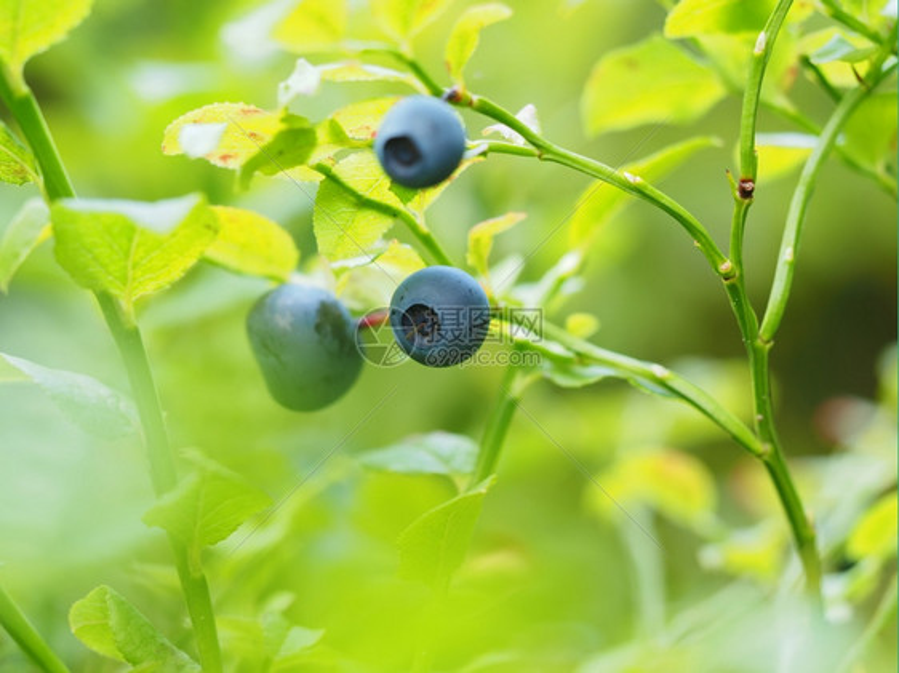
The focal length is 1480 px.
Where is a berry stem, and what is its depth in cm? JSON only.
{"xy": [392, 213], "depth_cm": 9.7}
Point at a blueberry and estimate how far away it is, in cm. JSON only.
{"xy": [304, 346], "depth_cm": 10.8}
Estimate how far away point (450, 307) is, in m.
0.09
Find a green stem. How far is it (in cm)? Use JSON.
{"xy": [605, 176], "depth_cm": 9.0}
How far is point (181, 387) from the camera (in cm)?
13.2
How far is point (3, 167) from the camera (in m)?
0.09
